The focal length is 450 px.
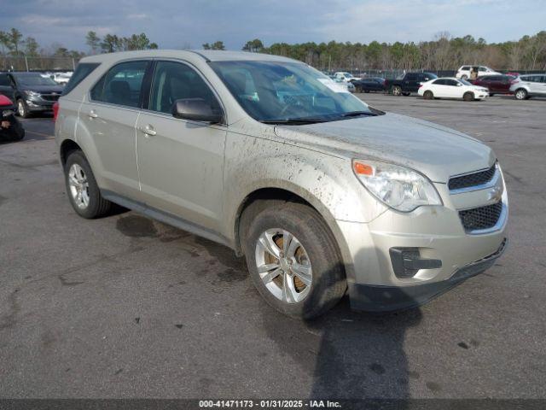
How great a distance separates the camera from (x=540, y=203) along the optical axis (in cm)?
605

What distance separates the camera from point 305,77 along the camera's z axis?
4316mm

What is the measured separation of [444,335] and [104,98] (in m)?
3.90

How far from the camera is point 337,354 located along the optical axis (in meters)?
2.84

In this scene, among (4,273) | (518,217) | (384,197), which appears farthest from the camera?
(518,217)

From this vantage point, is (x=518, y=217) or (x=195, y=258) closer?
(x=195, y=258)

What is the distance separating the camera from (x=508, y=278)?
3.84 m

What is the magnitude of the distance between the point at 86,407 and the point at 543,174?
26.0 ft

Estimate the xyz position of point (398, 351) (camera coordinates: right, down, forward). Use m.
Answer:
(0.80, 0.93, 2.88)

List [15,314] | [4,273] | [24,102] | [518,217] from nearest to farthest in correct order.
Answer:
[15,314], [4,273], [518,217], [24,102]

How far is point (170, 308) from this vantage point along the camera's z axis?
3371 mm

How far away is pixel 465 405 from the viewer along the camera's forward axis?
7.93 feet

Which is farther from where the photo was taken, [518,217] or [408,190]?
[518,217]

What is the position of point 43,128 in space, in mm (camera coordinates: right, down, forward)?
(-7094, -2365, 14062)

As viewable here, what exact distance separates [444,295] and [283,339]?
140 cm

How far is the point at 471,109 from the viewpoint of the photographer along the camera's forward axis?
21.8 metres

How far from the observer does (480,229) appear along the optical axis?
291 centimetres

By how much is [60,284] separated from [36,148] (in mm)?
7835

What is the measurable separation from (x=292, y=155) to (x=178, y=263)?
1.73 meters

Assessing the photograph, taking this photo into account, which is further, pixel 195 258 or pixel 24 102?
pixel 24 102

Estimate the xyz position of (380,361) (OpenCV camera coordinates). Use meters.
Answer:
(0.66, 0.96, 2.78)

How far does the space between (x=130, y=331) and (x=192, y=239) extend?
1718mm

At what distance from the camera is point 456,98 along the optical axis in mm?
29344
